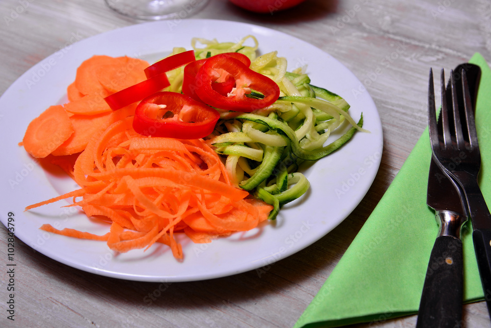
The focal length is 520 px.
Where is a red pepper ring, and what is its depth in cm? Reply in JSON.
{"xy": [180, 121], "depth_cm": 31.8}
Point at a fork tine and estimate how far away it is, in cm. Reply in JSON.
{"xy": [432, 114], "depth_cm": 33.3}
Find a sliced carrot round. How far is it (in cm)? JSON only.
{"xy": [47, 132], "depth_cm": 33.1}
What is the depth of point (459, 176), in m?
0.305
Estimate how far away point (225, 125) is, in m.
0.341
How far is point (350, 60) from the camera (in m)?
0.456
